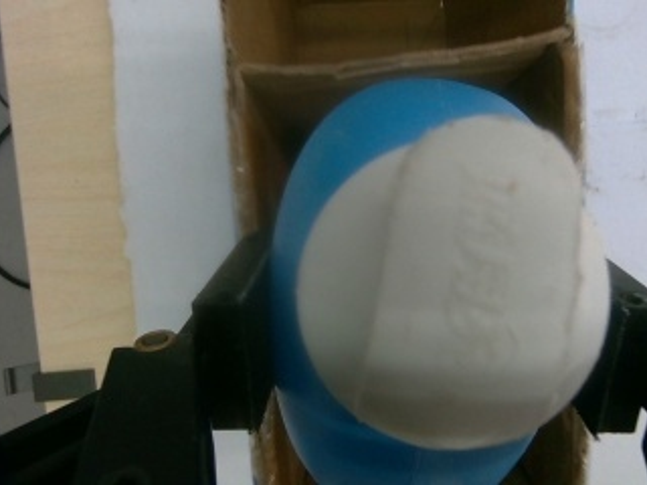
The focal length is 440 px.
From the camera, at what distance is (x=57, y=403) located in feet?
1.051

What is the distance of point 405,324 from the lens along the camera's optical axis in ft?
0.195

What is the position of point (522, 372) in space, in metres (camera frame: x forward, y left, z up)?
(0.058, -0.028, -0.018)

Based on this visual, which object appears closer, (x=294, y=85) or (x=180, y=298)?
(x=294, y=85)

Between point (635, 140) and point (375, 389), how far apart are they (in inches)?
11.65

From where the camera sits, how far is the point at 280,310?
0.269 ft

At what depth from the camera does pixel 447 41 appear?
0.271m

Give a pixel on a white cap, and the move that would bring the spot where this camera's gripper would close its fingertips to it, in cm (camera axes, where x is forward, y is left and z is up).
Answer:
[451, 294], offset (-5.3, 0.3, -0.1)

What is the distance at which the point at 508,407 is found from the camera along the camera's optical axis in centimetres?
6.0

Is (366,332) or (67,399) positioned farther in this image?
(67,399)

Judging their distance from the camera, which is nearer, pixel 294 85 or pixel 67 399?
pixel 294 85

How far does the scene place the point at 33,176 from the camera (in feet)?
1.041

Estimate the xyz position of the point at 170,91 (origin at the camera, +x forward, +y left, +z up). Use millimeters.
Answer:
(294, 99, 98)

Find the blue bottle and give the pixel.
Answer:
(340, 172)

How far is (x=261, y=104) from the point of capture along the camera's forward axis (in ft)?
0.469

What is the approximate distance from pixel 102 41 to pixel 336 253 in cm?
31.7

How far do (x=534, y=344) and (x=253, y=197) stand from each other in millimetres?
87

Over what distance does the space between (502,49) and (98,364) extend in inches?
12.56

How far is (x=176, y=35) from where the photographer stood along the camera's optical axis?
293mm
